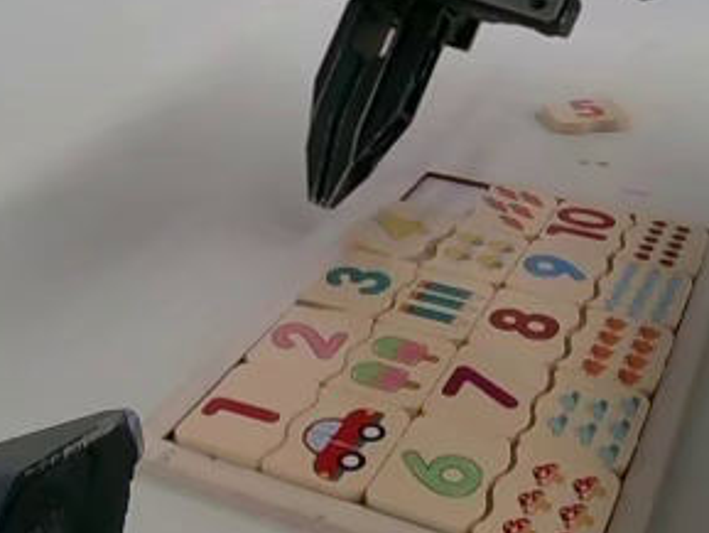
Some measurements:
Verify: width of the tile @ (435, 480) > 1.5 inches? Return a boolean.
False
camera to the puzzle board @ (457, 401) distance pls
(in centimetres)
26.4 centimetres.
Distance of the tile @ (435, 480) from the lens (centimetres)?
23.7 centimetres.
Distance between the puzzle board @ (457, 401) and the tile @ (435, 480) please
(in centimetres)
3.3 centimetres.
